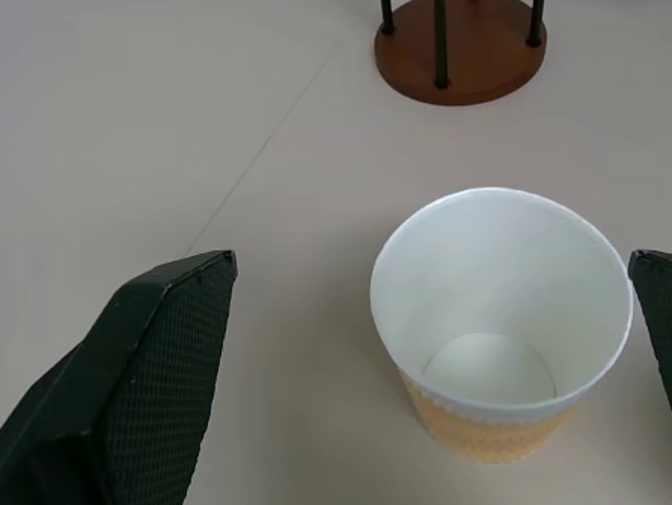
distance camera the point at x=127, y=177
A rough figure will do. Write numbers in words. Three hundred forty-six millimetres
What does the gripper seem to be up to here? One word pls Grasping
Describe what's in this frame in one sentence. An empty white paper cup with a tan sleeve sits on a pale surface between two black gripper fingers, with a round brown wooden base holding dark rods at the top of the view.
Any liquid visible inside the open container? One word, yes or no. No
